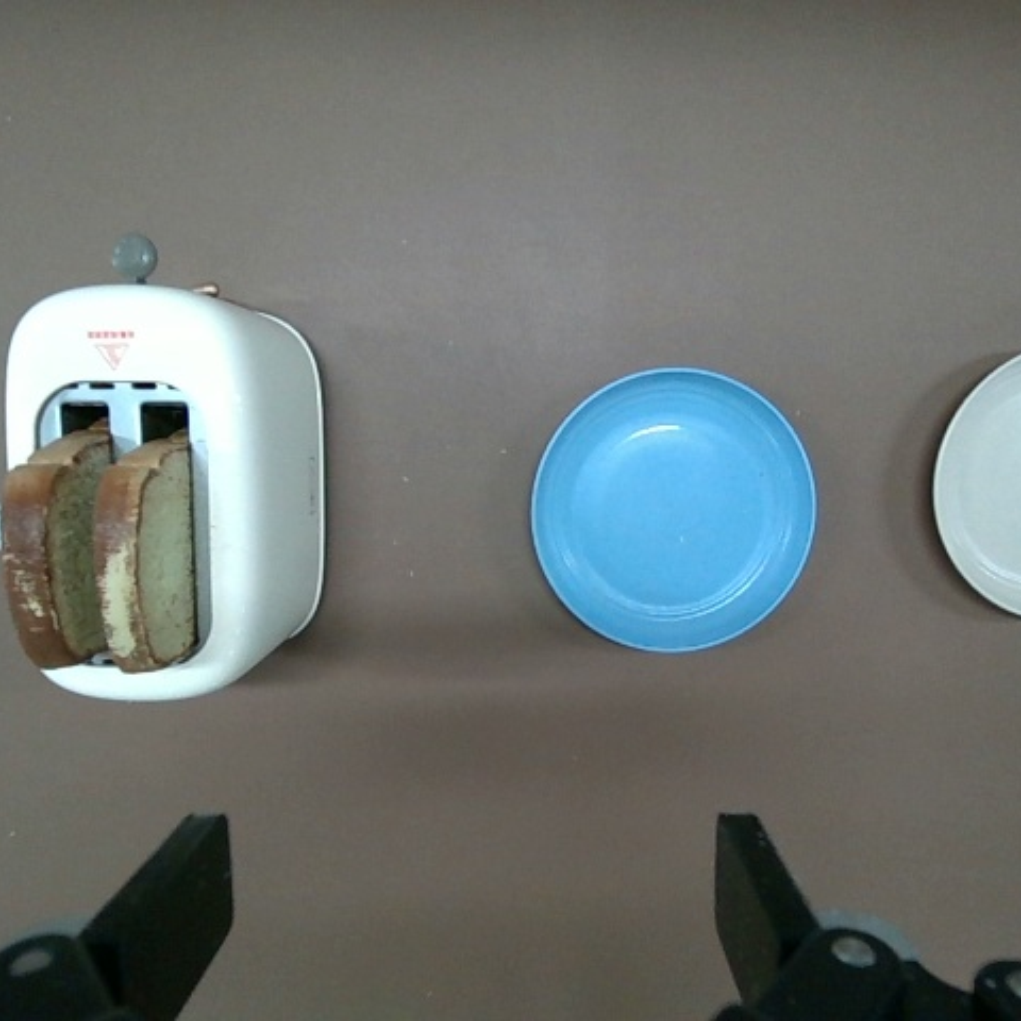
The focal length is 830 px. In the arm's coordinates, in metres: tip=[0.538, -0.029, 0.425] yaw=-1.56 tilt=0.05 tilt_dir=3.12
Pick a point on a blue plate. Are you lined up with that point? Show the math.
Blue plate: at (675, 507)
Where the gripper would land: (515, 520)
Offset right in the image ≈ 0.115 m
Offset up in the image ≈ 0.008 m
Image right, in the arm's axes = (cos(yaw), sin(yaw)) = (cos(-1.56), sin(-1.56)) = (0.011, -1.000)
Image up, in the arm's axes = (-sin(yaw), cos(yaw)) = (1.000, 0.011)
Move = offset right · image right + offset up · image up = 0.115 · (0.011, -1.000) + 0.008 · (1.000, 0.011) = (0.009, -0.115) m
Target = tip + move = (0.538, -0.029) + (0.009, -0.115) = (0.547, -0.144) m
Length of the move = √(0.009² + (-0.115)²) = 0.115 m
Lined up (within 0.02 m)? 0.115 ≥ 0.02, so no
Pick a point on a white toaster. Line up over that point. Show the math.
White toaster: at (254, 490)
Where the gripper would land: (515, 520)
Offset right in the image ≈ -0.137 m
Offset up in the image ≈ 0.040 m
Image right, in the arm's axes = (cos(yaw), sin(yaw)) = (cos(-1.56), sin(-1.56)) = (0.011, -1.000)
Image up, in the arm's axes = (-sin(yaw), cos(yaw)) = (1.000, 0.011)
Move = offset right · image right + offset up · image up = -0.137 · (0.011, -1.000) + 0.040 · (1.000, 0.011) = (0.038, 0.137) m
Target = tip + move = (0.538, -0.029) + (0.038, 0.137) = (0.576, 0.108) m
Length of the move = √(0.038² + 0.137²) = 0.142 m
Lined up before moving (within 0.02 m)? 0.142 ≥ 0.02, so no
